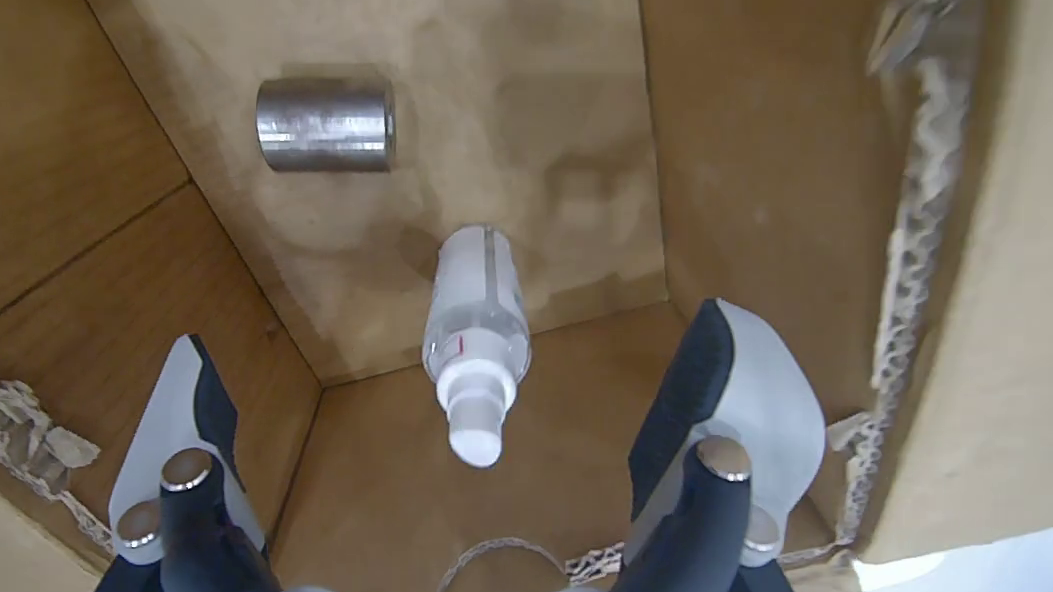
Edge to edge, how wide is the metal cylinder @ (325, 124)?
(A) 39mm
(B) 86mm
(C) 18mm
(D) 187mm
(A) 39mm

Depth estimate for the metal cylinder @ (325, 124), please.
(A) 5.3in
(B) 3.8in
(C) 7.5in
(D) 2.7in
(C) 7.5in

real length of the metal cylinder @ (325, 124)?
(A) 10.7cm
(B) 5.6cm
(B) 5.6cm

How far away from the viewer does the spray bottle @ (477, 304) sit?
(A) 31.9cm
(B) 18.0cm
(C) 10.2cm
(B) 18.0cm

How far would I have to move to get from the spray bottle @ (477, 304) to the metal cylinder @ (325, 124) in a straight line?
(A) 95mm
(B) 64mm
(A) 95mm

